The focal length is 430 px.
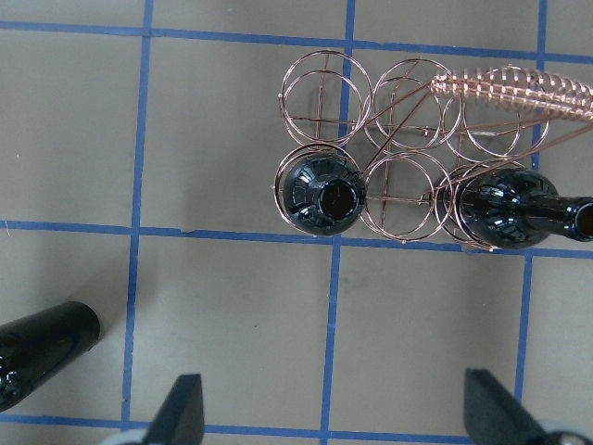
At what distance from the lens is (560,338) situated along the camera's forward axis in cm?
52.8

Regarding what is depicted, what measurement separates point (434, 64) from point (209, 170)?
0.970 feet

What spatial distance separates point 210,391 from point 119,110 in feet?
1.173

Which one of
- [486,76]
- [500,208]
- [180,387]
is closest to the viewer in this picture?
[180,387]

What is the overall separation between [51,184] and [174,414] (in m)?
0.488

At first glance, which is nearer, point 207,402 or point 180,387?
point 180,387

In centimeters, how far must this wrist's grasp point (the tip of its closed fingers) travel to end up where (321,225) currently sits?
19.9

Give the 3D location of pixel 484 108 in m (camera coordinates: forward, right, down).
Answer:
(0.520, 0.222, -0.135)

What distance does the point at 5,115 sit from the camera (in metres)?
0.511

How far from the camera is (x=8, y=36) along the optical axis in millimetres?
508

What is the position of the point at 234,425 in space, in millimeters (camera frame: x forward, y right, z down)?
(524, -82, 252)

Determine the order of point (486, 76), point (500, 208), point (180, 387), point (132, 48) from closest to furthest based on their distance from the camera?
point (180, 387), point (486, 76), point (500, 208), point (132, 48)

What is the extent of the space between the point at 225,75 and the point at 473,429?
470mm

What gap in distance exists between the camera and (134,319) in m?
0.519

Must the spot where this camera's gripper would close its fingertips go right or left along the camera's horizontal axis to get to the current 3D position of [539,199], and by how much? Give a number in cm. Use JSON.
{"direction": "right", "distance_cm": 17.0}

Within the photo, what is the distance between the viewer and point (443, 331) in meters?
0.525

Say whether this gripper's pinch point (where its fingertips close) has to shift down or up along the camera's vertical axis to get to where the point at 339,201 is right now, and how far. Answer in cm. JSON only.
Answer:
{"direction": "up", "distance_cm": 7.1}

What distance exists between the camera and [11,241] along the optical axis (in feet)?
1.689

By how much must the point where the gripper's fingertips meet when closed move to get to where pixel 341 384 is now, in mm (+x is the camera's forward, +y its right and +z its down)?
(365, 38, 142)

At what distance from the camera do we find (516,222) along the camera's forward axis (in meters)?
0.351

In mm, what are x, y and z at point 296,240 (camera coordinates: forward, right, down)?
(520, -6, 25)

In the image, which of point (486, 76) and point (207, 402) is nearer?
point (486, 76)

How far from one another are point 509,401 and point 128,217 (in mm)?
481

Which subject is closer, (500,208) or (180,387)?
(180,387)

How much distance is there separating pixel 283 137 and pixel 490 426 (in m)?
0.430

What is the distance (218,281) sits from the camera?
0.520 meters

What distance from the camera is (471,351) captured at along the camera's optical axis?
0.526m
